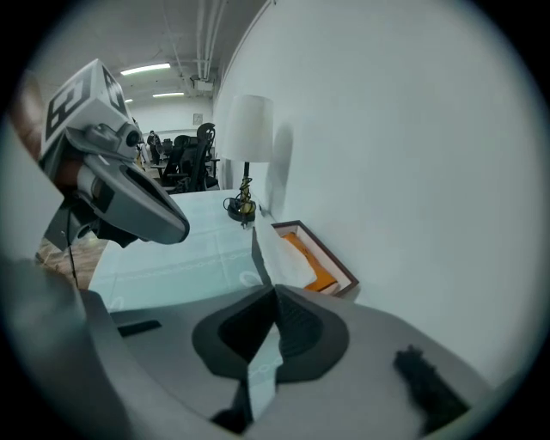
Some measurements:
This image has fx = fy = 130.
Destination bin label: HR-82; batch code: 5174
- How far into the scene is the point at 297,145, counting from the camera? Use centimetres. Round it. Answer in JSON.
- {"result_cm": 33}
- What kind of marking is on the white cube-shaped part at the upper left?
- Black and white square marker patterns
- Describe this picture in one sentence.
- A fisheye view from a gripper shows a pale table against a white wall, with a lamp, an open box holding white and orange material, another handheld gripper on the left, and office chairs in the background.
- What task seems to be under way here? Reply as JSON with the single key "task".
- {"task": "handling white sheet-like material at an open box with handheld grippers"}
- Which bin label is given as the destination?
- HR-82
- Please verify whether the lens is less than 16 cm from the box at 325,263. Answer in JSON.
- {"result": false}
